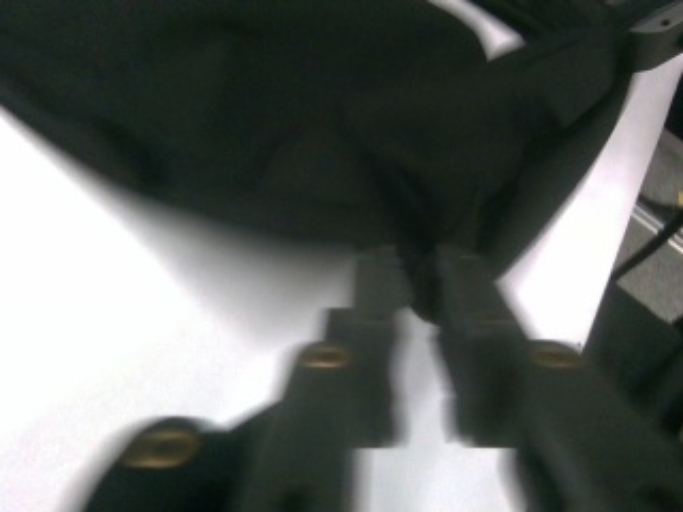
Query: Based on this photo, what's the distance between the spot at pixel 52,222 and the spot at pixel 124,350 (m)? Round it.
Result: 0.05
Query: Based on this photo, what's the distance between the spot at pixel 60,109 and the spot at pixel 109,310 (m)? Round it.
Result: 0.07
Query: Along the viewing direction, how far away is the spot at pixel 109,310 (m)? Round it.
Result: 0.14
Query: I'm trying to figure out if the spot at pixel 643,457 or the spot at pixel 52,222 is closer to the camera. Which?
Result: spot at pixel 643,457
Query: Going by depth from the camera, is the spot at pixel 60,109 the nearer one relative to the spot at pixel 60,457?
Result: no
